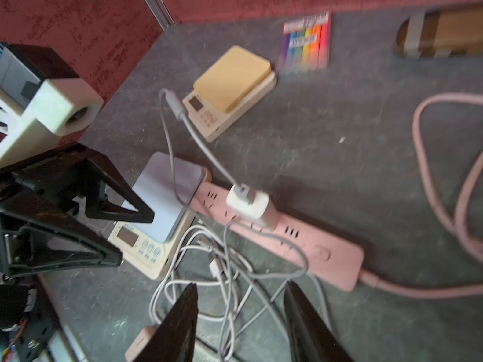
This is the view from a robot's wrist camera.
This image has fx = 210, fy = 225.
Operator: How close are the fingertips to the white charger at 247,204, distance-wise in millimeters?
Robot: Estimated at 123mm.
